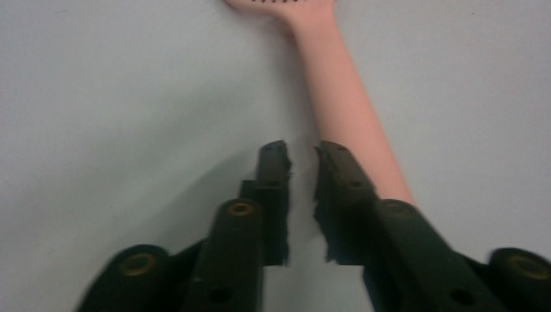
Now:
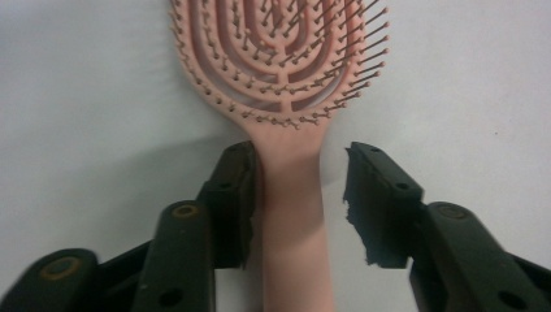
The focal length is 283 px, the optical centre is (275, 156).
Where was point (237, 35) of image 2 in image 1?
out of view
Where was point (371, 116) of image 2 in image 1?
[365, 18]
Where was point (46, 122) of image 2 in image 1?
[130, 54]
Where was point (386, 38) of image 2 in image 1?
out of view
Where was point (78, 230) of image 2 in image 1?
[155, 129]
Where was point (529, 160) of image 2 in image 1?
[510, 31]
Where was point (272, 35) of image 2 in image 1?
out of view
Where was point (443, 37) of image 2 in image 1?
out of view
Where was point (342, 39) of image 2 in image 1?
out of view
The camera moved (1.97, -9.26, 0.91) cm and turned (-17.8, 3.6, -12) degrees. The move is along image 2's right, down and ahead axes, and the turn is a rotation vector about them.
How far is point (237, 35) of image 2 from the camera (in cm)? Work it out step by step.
Match in image 1: out of view, so can't triangulate
Estimated depth ≈ 8.6 cm
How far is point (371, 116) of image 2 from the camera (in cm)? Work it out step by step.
Match in image 1: (365, 18)
Lens distortion: small
Corrected for the turn = (365, 18) rotated by (17.8, -3.6, 12) degrees = (406, -82)
Disparity in y = -82 - 116 = -198 px
Pixels from centre = -82 - 156 = -238 px
Depth = (focal length * move down - pixels from centre * move ahead) / disparity = (283 * (-9.26) - (-238) * 0.91) / (-198) = (-2620.58 - (-216.58)) / (-198) = -2404 / (-198) = 12.1 cm
